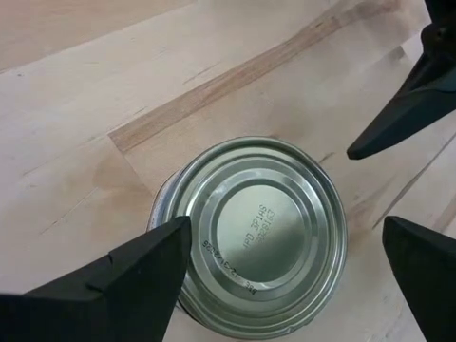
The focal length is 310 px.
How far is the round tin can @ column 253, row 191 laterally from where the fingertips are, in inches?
0.5 to the left
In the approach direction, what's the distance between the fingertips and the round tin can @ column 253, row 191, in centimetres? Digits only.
1.8
